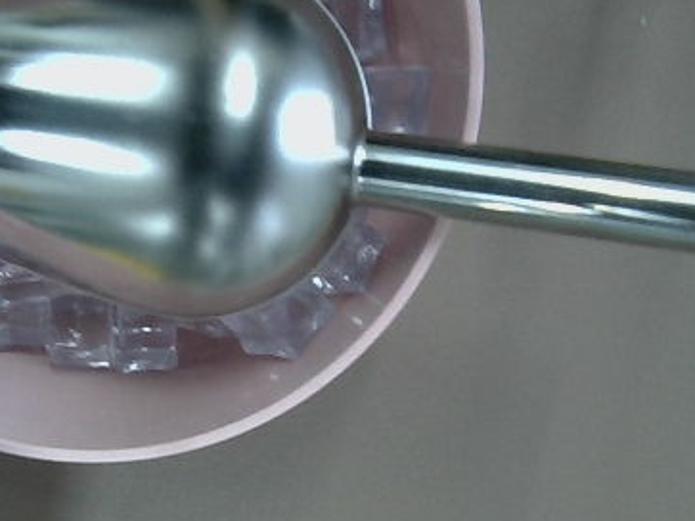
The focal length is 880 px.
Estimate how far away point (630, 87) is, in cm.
31.8
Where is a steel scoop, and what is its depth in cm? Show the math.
Pixel: (136, 129)
Opposite edges: (221, 313), (333, 22)
Span in the image = √((333 − 221)² + (313 − 22)²) = 312 px
Real span ≈ 7.8 cm
Distance = focal length × real span ÷ span in the image = 880 × 7.8 ÷ 312 = 22.0 cm
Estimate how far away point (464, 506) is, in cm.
34.0
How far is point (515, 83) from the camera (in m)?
0.318
